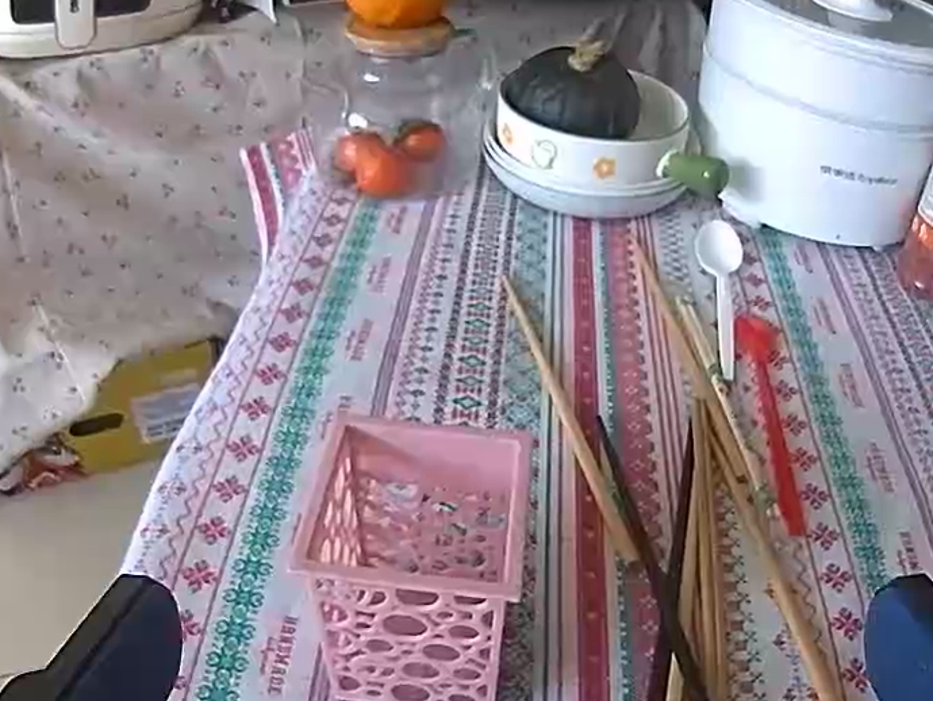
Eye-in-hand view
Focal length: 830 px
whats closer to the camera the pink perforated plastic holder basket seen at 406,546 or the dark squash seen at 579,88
The pink perforated plastic holder basket.

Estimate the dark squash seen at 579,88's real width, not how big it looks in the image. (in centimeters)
10.4 centimeters.

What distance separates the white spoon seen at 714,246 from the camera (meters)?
0.604 meters.

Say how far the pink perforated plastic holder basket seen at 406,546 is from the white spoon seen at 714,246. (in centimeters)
35.4 centimeters.

